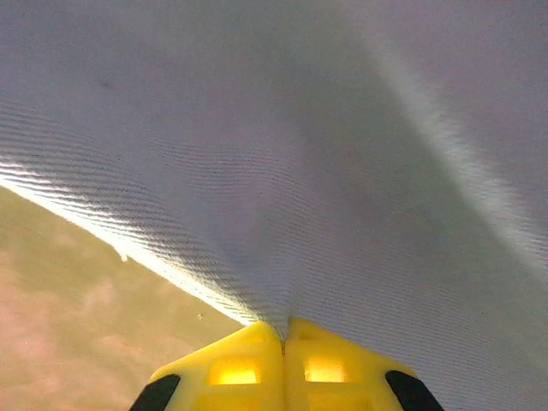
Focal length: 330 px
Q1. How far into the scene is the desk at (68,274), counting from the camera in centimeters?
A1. 12.9

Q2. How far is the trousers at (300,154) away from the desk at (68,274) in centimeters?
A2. 10.1

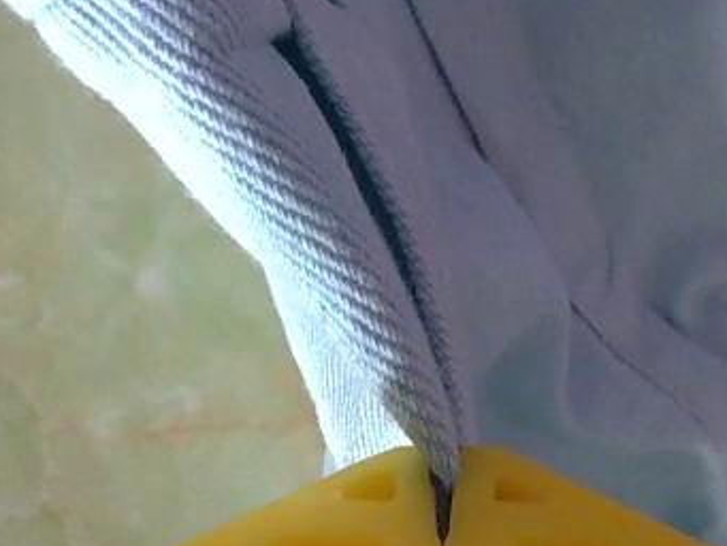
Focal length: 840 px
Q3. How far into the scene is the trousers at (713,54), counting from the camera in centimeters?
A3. 25.0

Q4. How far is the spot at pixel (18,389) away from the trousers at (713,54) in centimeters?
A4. 21.8

